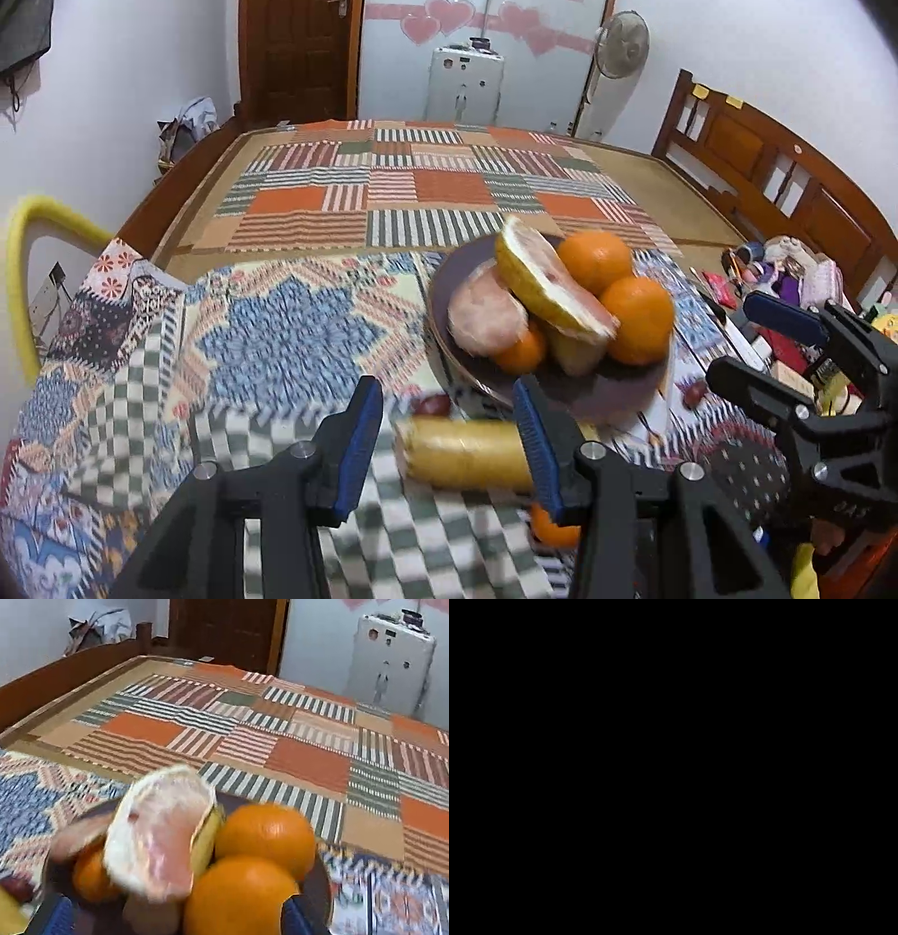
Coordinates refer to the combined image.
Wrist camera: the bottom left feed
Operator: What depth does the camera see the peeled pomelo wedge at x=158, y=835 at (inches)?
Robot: 8.5 inches or so.
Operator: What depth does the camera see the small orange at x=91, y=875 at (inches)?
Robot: 8.8 inches or so.
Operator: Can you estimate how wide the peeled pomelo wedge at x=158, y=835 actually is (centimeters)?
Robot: Around 6.8 centimeters across.
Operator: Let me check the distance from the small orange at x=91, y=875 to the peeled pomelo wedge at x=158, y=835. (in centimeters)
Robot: Close to 4.9 centimeters.
